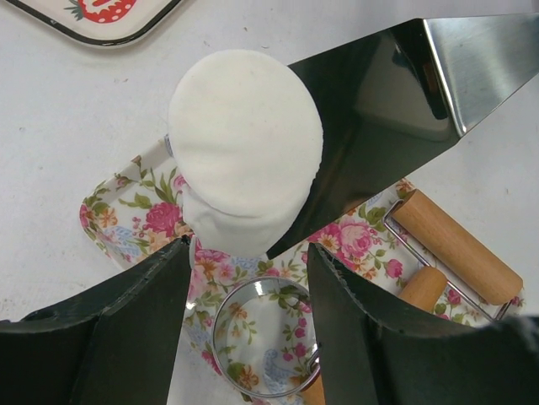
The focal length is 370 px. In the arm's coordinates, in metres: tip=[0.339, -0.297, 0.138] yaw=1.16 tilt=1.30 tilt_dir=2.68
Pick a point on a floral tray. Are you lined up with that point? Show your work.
Floral tray: at (131, 214)
Where the gripper would land if lowered vertically: (247, 248)
Offset right in the picture ≈ -0.074 m
Offset up in the picture ≈ 0.059 m
Picture right, in the arm's axes = (cos(yaw), sin(yaw)) = (cos(1.16), sin(1.16)) = (0.399, 0.917)
Picture up, in the arm's axes = (-sin(yaw), cos(yaw)) = (-0.917, 0.399)
Move = offset right × picture right + offset up × picture up = -0.074 × (0.399, 0.917) + 0.059 × (-0.917, 0.399) = (-0.084, -0.044) m
Goal = tip + move = (0.339, -0.297) + (-0.084, -0.044) = (0.255, -0.341) m
Distance to move = √((-0.084)² + (-0.044)²) = 0.095 m
Lined up (within 0.02 m)? 0.095 ≥ 0.02, so no
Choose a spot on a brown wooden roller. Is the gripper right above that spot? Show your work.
Brown wooden roller: at (418, 215)
Where the gripper would land if lowered vertically: (247, 248)
Offset right in the picture ≈ 0.145 m
Offset up in the picture ≈ 0.063 m
Picture right, in the arm's axes = (cos(yaw), sin(yaw)) = (cos(1.16), sin(1.16)) = (0.399, 0.917)
Picture up, in the arm's axes = (-sin(yaw), cos(yaw)) = (-0.917, 0.399)
Move = offset right × picture right + offset up × picture up = 0.145 × (0.399, 0.917) + 0.063 × (-0.917, 0.399) = (0.000, 0.158) m
Goal = tip + move = (0.339, -0.297) + (0.000, 0.158) = (0.339, -0.139) m
Distance to move = √(0.000² + 0.158²) = 0.158 m
Lined up (within 0.02 m)? 0.158 ≥ 0.02, so no
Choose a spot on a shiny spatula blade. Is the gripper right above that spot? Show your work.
Shiny spatula blade: at (407, 86)
Where the gripper would land if lowered vertically: (247, 248)
Offset right in the picture ≈ 0.077 m
Offset up in the picture ≈ 0.085 m
Picture right, in the arm's axes = (cos(yaw), sin(yaw)) = (cos(1.16), sin(1.16)) = (0.399, 0.917)
Picture up, in the arm's axes = (-sin(yaw), cos(yaw)) = (-0.917, 0.399)
Move = offset right × picture right + offset up × picture up = 0.077 × (0.399, 0.917) + 0.085 × (-0.917, 0.399) = (-0.047, 0.105) m
Goal = tip + move = (0.339, -0.297) + (-0.047, 0.105) = (0.292, -0.192) m
Distance to move = √((-0.047)² + 0.105²) = 0.115 m
Lined up (within 0.02 m)? 0.115 ≥ 0.02, so no
